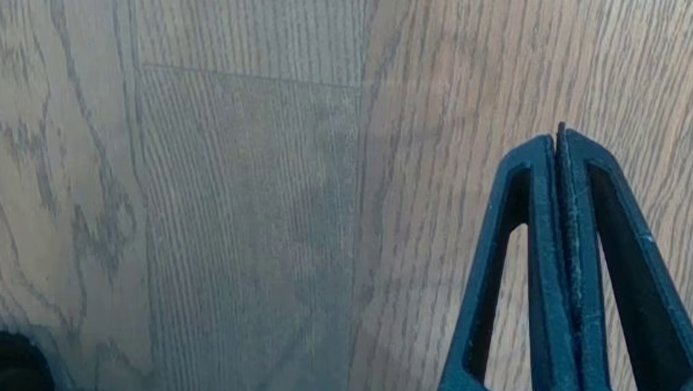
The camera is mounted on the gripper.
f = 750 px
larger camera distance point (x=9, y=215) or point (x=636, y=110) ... Point (x=9, y=215).
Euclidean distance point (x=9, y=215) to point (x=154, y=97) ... 12.9 centimetres.
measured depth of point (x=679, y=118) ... 39.7 centimetres.
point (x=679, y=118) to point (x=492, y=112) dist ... 10.8 centimetres.
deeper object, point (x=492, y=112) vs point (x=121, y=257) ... Point (x=121, y=257).
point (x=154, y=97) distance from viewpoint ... 45.5 centimetres.
